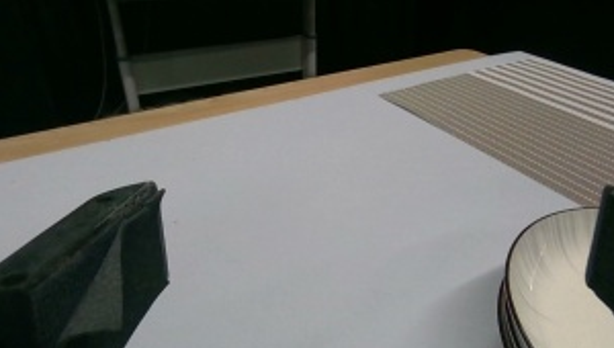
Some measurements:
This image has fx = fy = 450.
Point x=512, y=97 has a depth from the camera of 50.6 centimetres.
Of point x=89, y=70 and point x=449, y=89, the shallower in depth is point x=449, y=89.
The camera is separated from point x=174, y=258 by 28.4 centimetres.
The nearer to the camera, of point x=265, y=17 and point x=508, y=31, is point x=508, y=31.
By my estimate, point x=238, y=31 is 174.4 centimetres from the camera.
The actual distance between point x=238, y=31 and point x=512, y=97 is close to 141.4 centimetres.
The 3D distance between point x=508, y=31 and point x=89, y=70 comes to 139.6 centimetres.
